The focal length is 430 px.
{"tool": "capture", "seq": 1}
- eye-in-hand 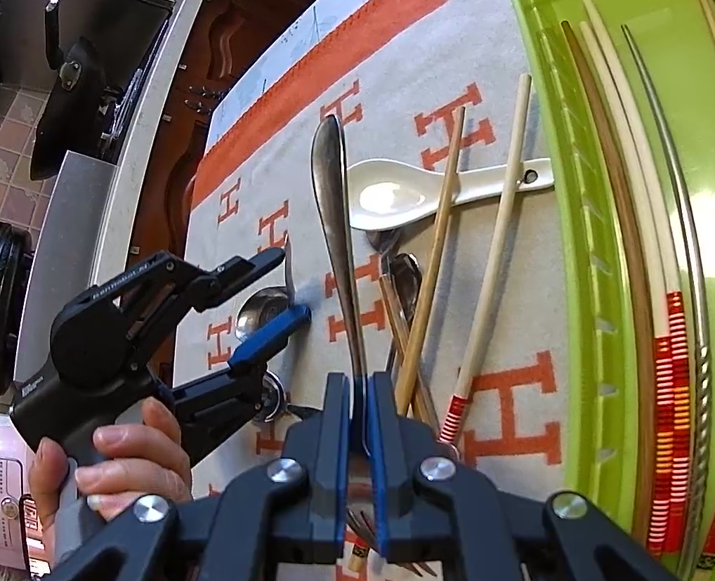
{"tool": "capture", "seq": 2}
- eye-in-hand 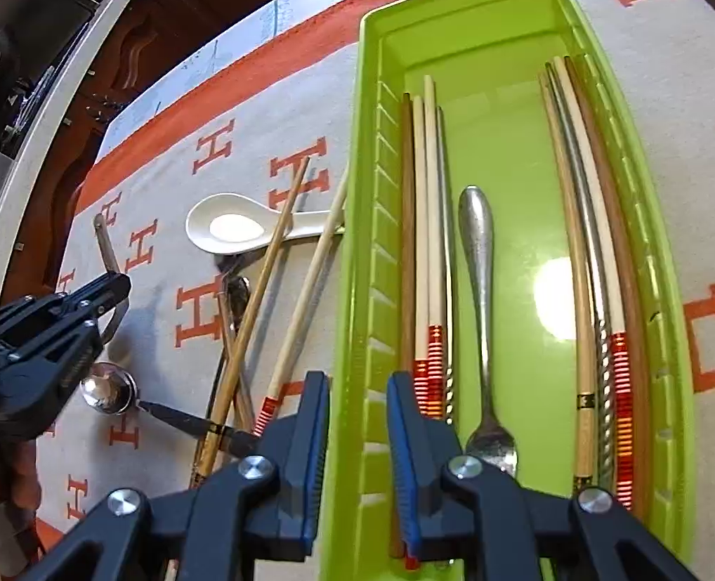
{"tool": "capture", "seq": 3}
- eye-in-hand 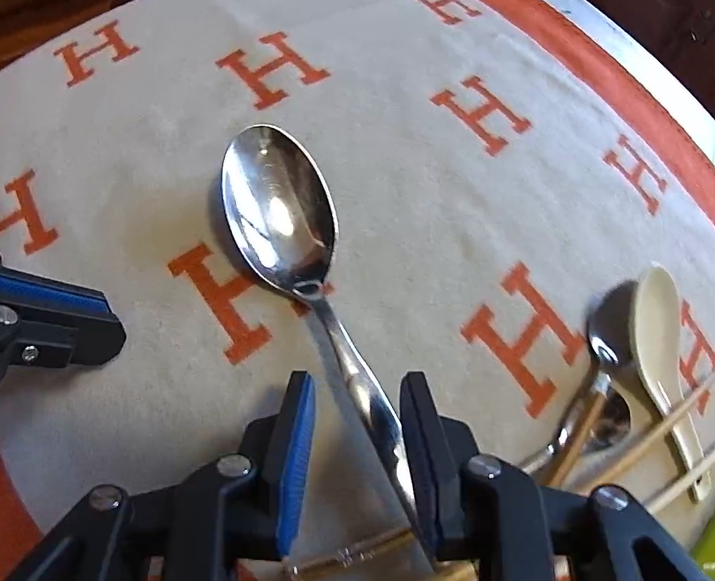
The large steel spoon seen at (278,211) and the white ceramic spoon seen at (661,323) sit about 0.18 meters from each other.
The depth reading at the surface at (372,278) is 0.16 meters.
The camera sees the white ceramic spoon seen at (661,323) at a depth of 0.16 meters.
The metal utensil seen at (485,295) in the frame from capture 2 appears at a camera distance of 0.17 meters.
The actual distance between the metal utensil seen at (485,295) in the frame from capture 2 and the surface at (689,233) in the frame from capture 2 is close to 0.10 meters.
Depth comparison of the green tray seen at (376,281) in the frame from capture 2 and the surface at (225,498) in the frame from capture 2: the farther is the green tray seen at (376,281) in the frame from capture 2.
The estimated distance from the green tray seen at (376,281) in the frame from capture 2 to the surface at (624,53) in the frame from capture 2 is 0.19 meters.
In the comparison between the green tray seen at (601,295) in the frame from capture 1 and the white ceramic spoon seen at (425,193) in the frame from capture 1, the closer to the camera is the green tray.
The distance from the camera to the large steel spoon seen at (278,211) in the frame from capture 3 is 0.16 meters.
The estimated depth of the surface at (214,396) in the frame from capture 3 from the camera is 0.14 meters.
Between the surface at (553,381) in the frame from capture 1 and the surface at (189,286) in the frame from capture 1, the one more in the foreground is the surface at (553,381) in the frame from capture 1.
